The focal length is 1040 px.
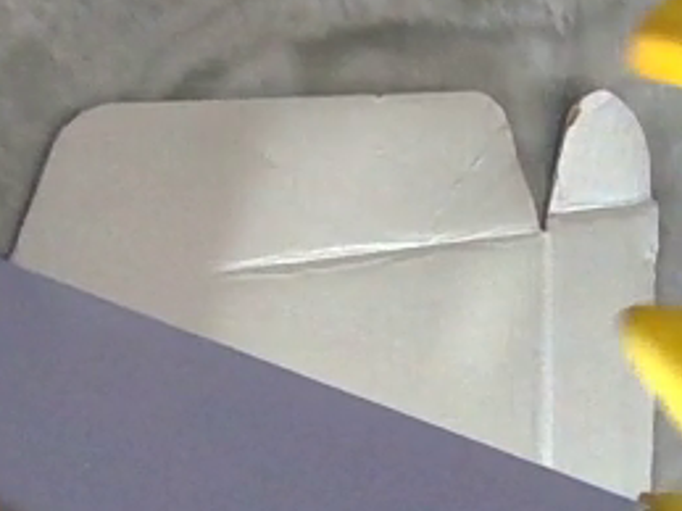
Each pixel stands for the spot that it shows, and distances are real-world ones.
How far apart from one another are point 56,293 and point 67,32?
0.06 metres

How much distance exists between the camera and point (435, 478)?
9.7cm

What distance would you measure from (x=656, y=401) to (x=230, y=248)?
14.7 cm

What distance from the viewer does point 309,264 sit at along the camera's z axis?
0.23 meters

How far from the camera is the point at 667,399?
153 mm

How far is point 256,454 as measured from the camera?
0.10 metres

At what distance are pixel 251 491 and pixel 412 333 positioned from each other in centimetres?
15.9

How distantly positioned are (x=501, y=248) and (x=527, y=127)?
0.03 metres

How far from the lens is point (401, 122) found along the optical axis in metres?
0.24

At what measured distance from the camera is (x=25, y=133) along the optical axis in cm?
19.4

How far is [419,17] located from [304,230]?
0.06 m

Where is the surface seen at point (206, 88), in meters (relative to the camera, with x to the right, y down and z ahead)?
(-0.028, -0.035, 0.213)

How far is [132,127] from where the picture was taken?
0.675 feet

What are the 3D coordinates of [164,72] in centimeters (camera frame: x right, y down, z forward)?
(-3.6, -3.7, 20.8)

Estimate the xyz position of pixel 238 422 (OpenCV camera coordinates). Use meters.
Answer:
(-0.011, 0.017, 0.110)

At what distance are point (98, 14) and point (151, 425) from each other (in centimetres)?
11.3

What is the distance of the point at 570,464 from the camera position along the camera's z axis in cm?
28.9

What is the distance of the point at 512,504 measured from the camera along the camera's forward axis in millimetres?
92
